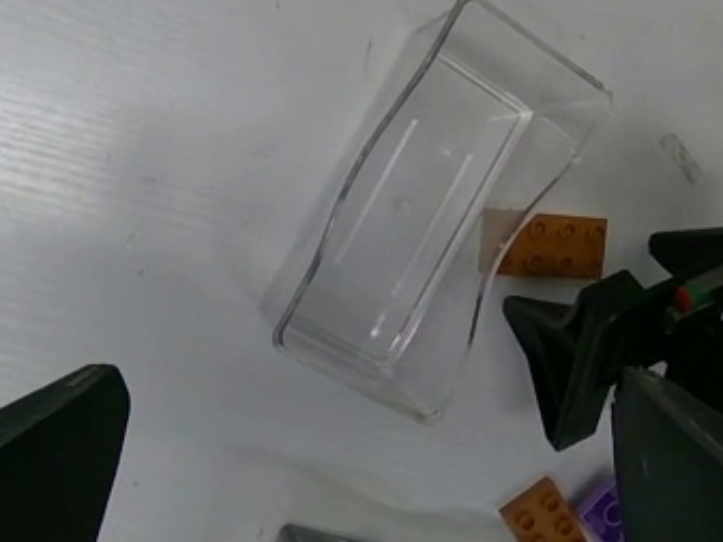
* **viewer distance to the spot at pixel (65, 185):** 36.0 centimeters
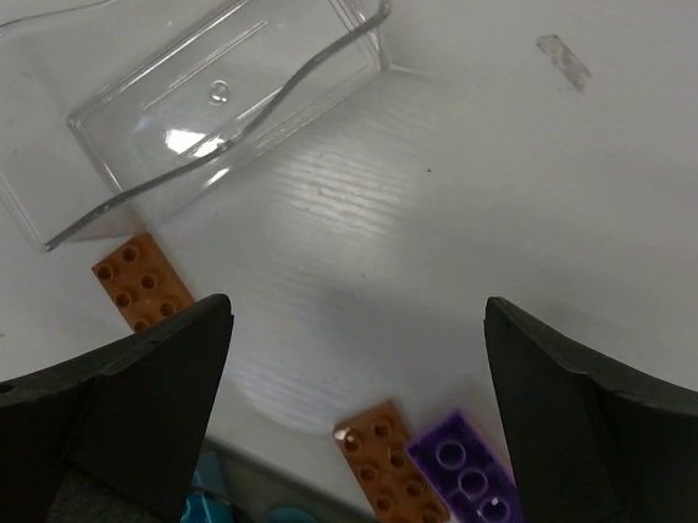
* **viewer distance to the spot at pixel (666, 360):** 21.7 centimeters
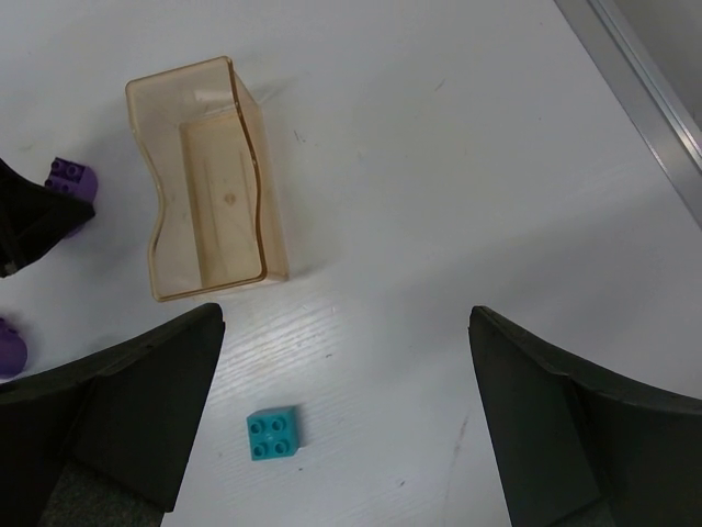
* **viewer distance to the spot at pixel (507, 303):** 32.1 centimeters
